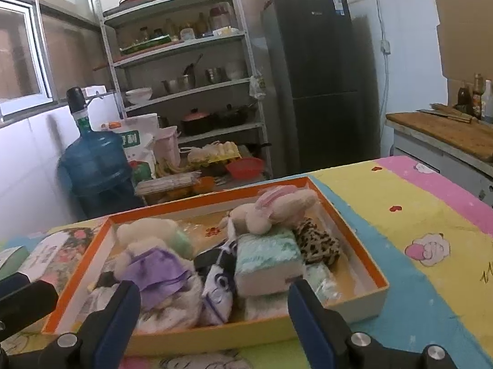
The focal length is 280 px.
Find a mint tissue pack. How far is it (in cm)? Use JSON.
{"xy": [264, 256], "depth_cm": 21.0}
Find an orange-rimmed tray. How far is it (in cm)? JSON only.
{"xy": [364, 260], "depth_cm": 21.9}
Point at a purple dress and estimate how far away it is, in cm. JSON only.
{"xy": [151, 256], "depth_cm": 23.4}
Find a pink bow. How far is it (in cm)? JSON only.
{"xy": [271, 196], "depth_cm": 24.6}
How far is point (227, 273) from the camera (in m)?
0.228
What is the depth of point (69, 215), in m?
1.004
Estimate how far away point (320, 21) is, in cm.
144.5
